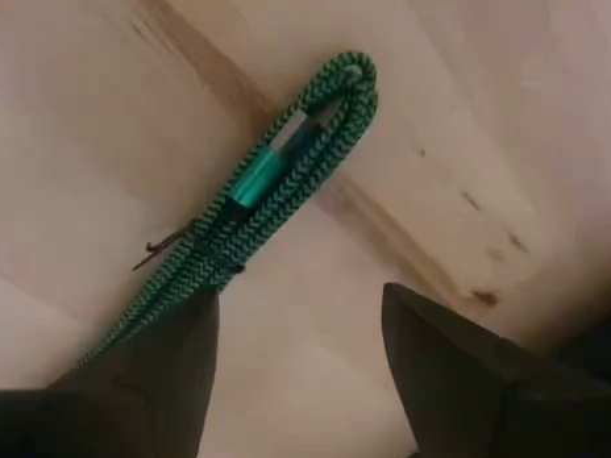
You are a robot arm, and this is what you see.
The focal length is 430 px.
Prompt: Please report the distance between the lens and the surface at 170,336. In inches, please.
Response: 2.8 inches.

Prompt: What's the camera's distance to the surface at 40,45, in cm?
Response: 10.0 centimeters.

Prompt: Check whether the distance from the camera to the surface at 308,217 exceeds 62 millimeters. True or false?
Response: True.

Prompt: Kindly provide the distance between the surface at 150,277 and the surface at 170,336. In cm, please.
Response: 7.1 centimeters.

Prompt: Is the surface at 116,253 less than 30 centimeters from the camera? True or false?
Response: True.

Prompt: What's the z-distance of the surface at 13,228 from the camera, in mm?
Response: 118 millimeters.

